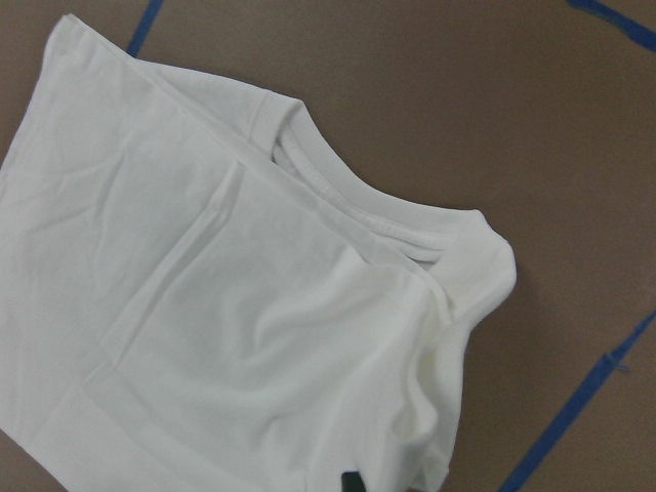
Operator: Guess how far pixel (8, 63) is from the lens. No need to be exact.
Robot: 38 centimetres
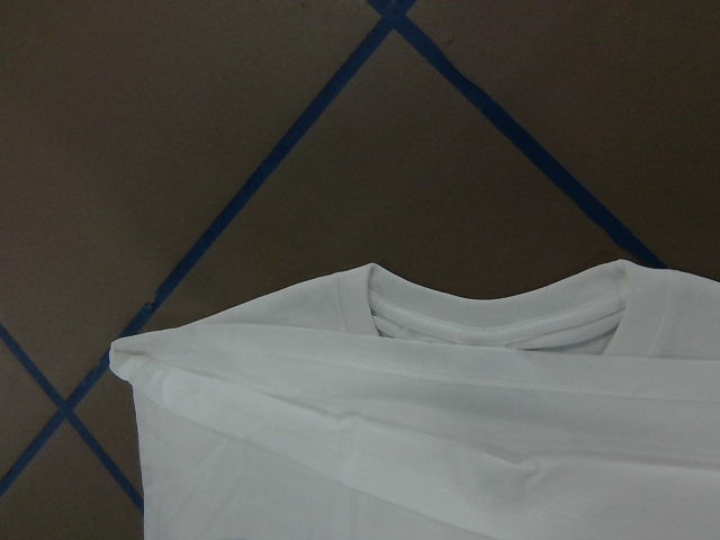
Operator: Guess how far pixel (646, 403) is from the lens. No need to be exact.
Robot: 29 centimetres
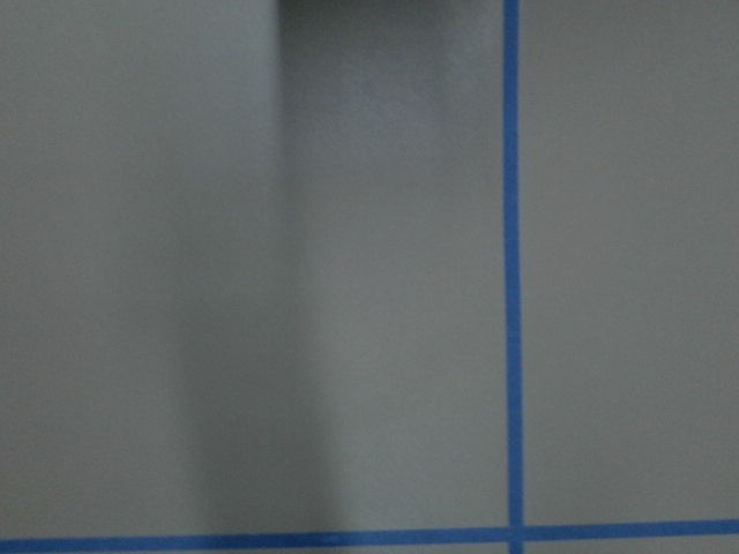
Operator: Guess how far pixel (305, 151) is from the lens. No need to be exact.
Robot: 35 centimetres
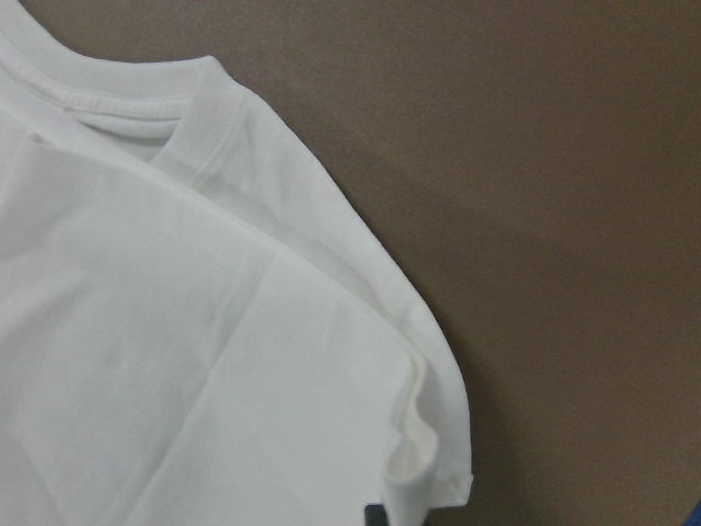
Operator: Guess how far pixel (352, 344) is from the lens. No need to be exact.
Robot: 21 centimetres
